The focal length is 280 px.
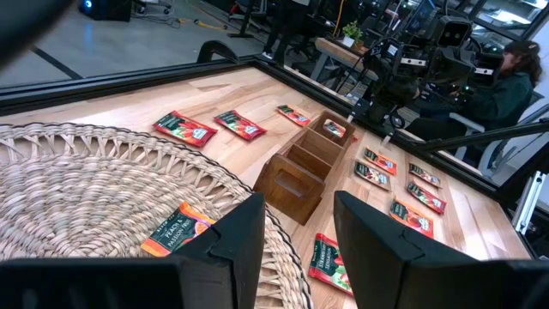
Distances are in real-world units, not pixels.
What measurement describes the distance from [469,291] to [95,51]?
2.92 m

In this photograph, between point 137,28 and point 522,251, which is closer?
point 522,251

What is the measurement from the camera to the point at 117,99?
1.300 feet

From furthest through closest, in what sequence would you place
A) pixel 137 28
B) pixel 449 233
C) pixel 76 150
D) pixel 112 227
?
pixel 137 28 → pixel 449 233 → pixel 76 150 → pixel 112 227

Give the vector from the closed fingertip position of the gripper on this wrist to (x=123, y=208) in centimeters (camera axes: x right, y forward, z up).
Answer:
(-15.0, 14.2, -2.7)

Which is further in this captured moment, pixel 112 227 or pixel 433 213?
pixel 433 213

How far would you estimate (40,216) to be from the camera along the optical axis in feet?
0.71

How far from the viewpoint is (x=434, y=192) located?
1.873 ft

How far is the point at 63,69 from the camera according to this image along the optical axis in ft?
6.21

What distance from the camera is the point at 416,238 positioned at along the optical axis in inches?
2.69

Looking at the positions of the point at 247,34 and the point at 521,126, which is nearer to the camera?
the point at 521,126

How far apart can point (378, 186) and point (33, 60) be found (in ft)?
8.04

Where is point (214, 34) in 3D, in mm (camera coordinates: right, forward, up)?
(-879, 3914, 1729)

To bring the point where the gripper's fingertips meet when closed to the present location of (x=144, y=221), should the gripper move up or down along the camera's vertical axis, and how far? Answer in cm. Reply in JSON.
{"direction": "down", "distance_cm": 3.8}

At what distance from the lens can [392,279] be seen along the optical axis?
6.4 centimetres

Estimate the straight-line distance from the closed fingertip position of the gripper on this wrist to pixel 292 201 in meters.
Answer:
0.23

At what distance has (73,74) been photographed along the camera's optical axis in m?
1.93

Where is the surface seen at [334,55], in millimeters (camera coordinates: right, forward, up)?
(384, 1840, 675)

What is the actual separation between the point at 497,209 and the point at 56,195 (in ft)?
2.67

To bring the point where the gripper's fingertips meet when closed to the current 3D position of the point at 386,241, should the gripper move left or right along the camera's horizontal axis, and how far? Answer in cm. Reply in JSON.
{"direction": "right", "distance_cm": 1.7}

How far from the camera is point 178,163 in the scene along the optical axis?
33.5 cm

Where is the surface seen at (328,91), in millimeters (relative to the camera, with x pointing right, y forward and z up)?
(150, 802, 189)

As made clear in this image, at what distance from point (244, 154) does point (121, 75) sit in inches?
9.17

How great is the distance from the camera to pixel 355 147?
600mm

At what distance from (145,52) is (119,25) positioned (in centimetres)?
72.1

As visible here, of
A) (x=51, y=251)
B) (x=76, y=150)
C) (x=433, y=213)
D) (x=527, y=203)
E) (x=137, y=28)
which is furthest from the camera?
(x=137, y=28)

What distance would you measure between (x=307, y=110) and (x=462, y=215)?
15.37 inches
